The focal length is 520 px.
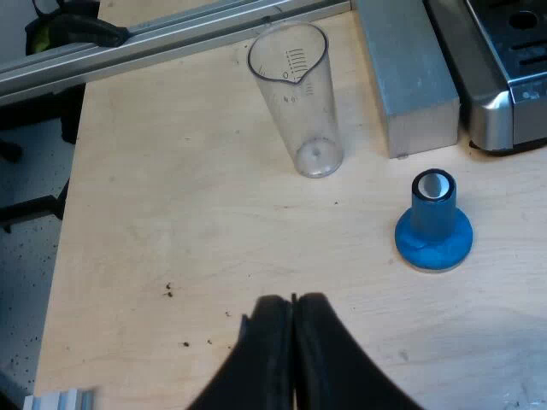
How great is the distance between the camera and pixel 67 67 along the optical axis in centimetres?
53.4

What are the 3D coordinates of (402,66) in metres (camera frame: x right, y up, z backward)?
(0.090, 0.112, -0.384)

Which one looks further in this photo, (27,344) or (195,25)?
(195,25)

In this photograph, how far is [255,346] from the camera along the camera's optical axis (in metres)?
0.091

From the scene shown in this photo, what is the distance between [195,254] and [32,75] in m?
0.292

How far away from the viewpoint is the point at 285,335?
9.5 centimetres

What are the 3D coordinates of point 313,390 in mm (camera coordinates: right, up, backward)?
(5, -27, -81)

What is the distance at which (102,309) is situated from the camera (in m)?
0.397

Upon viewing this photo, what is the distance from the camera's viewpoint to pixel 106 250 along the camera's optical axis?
0.426 metres

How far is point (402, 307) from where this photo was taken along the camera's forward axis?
34.2 cm

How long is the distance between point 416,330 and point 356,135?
17.0cm

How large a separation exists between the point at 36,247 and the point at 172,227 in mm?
139

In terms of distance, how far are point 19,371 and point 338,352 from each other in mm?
392

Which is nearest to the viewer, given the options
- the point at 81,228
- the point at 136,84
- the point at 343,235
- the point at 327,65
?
the point at 327,65

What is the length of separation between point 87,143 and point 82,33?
4.74 inches

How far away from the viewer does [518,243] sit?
1.135ft

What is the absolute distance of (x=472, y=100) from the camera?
1.159ft

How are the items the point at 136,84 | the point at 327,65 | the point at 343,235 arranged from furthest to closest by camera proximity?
1. the point at 136,84
2. the point at 343,235
3. the point at 327,65

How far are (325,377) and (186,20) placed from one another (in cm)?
49.1

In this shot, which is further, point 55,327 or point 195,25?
point 195,25

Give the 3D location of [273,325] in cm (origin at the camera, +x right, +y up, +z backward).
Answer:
(-0.1, -2.0, -9.8)

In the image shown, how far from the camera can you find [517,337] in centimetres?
31.6

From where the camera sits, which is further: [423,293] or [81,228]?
[81,228]
